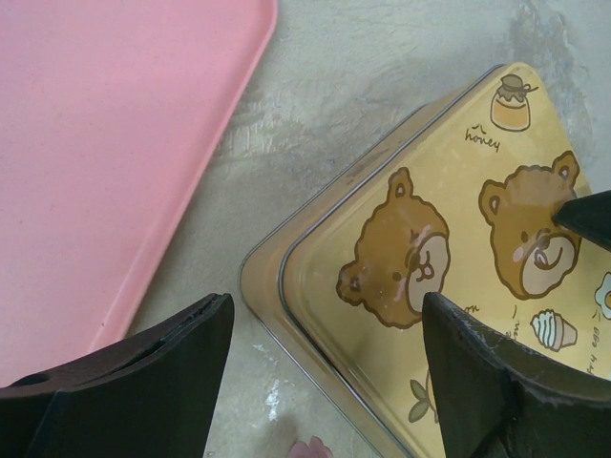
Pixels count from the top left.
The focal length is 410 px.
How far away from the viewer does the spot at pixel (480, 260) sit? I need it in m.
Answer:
0.185 metres
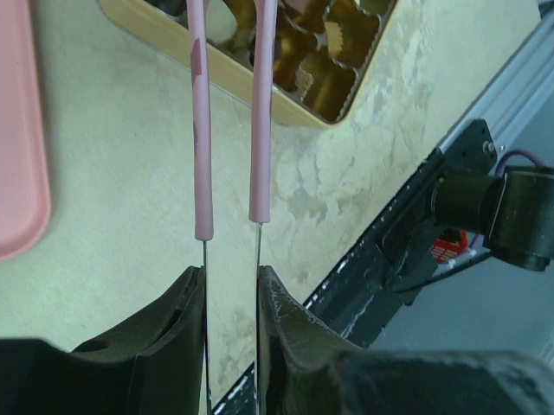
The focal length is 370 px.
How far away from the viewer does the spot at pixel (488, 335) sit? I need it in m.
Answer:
0.583 metres
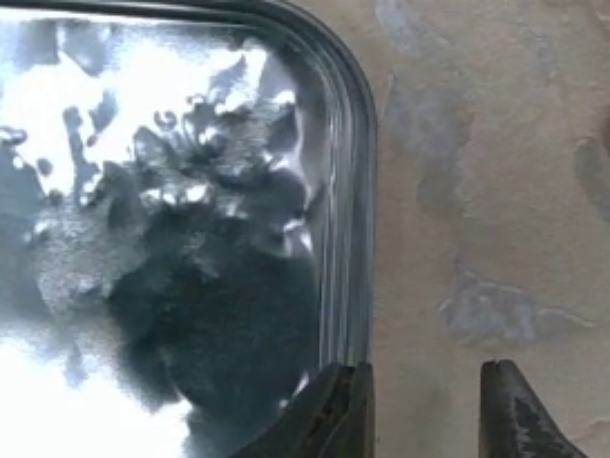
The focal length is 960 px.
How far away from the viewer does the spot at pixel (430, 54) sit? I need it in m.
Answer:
0.164 metres
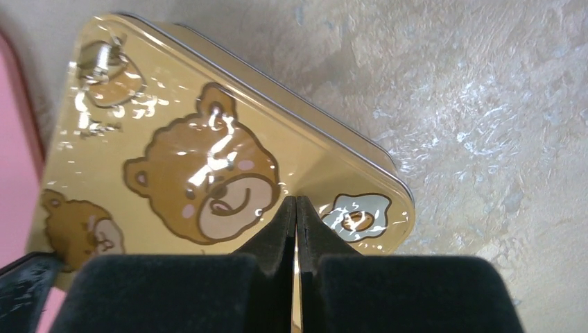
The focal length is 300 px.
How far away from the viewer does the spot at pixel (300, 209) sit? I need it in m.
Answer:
0.122 metres
